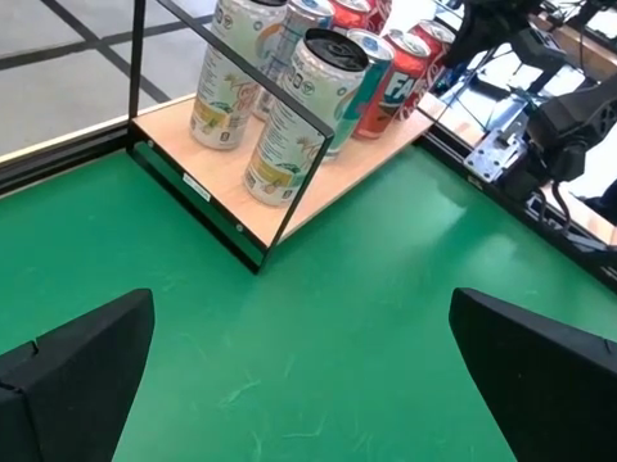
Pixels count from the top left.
How far should the end effector advance along its axis to be level with the silver can at pixel (248, 19)? Reply in plain English.
The approach depth from the fingertips to the silver can at pixel (248, 19) is about 27 centimeters.
How far should the end effector advance along its axis to be level with the blue-tabbed can at pixel (379, 50)? Reply in plain English.
The approach depth from the fingertips to the blue-tabbed can at pixel (379, 50) is about 35 centimeters.
How far should the end effector advance along its axis to be level with the red can at pixel (413, 51)? Reply in plain English.
The approach depth from the fingertips to the red can at pixel (413, 51) is about 40 centimeters.
